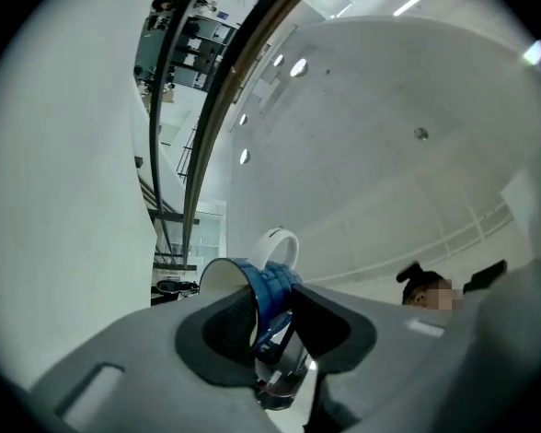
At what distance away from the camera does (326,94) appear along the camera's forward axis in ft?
9.448

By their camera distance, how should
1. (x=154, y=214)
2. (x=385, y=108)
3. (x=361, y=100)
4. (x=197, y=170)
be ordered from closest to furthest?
(x=197, y=170) < (x=154, y=214) < (x=385, y=108) < (x=361, y=100)

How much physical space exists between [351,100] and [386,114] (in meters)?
0.983

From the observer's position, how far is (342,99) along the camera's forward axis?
2.483 meters

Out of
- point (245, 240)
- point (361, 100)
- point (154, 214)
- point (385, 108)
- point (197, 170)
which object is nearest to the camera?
point (197, 170)

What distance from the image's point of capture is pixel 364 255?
1998 millimetres

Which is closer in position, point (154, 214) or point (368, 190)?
point (154, 214)

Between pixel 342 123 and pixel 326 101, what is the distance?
102.9cm

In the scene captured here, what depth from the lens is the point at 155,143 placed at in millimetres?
436

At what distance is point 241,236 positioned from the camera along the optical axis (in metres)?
4.625

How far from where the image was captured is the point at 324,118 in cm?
299.6

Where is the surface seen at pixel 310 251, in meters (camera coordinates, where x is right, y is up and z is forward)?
(0.906, -0.785, 3.022)

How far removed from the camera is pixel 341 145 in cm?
261.0

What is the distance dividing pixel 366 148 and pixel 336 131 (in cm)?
94.5

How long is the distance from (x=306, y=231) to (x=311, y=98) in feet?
12.933

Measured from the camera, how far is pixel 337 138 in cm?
270.5

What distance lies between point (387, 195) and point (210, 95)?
2.552 metres

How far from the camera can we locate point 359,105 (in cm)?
215.9

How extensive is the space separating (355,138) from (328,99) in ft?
5.113

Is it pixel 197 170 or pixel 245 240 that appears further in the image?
pixel 245 240

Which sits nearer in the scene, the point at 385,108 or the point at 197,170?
the point at 197,170

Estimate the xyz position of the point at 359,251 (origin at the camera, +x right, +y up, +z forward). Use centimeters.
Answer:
(152.3, -60.9, 209.8)

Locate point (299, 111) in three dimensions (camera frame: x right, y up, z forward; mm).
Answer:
(905, 3341, 3779)
